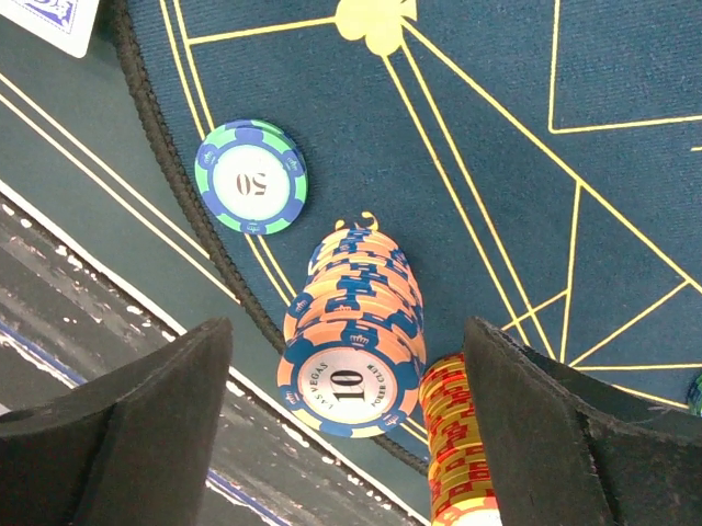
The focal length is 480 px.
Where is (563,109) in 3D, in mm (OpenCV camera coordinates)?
(69, -50, 156)

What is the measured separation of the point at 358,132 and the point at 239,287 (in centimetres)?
8.4

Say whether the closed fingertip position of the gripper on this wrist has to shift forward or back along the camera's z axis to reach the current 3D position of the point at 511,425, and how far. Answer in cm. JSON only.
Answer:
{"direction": "back", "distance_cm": 4.2}

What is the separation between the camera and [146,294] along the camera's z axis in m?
0.22

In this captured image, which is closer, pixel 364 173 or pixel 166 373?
pixel 166 373

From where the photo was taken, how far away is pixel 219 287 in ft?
0.69

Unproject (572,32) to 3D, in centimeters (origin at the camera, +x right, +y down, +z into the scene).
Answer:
(6.7, -7.0, 14.5)

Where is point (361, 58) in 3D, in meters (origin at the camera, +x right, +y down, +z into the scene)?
(0.003, -0.067, 0.156)

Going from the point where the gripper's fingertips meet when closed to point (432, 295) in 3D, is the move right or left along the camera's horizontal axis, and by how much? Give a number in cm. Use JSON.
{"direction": "right", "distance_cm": 3.5}

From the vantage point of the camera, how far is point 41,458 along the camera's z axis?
0.06 metres

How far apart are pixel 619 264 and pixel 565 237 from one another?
24 millimetres

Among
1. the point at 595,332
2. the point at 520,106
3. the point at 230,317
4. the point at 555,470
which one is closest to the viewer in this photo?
the point at 555,470

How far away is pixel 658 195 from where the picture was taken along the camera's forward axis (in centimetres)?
16.5

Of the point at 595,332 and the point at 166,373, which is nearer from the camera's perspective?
the point at 166,373

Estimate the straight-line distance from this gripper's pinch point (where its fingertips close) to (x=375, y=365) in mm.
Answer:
22

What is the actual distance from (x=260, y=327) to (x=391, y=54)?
4.91 inches

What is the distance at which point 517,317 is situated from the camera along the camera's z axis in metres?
0.19

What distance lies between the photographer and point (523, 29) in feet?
0.48

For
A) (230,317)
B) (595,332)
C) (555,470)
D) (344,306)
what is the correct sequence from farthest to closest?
(230,317)
(595,332)
(344,306)
(555,470)

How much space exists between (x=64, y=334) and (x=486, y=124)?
21.6cm

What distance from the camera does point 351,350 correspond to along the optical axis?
0.415 ft

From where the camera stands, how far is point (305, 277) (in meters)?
0.20

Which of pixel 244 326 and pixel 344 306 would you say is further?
pixel 244 326

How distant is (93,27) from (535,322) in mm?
197

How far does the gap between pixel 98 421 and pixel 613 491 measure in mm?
75

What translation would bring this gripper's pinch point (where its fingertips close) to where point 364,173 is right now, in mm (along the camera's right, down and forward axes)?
(7, -61, 26)

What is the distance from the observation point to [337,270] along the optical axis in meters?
0.15
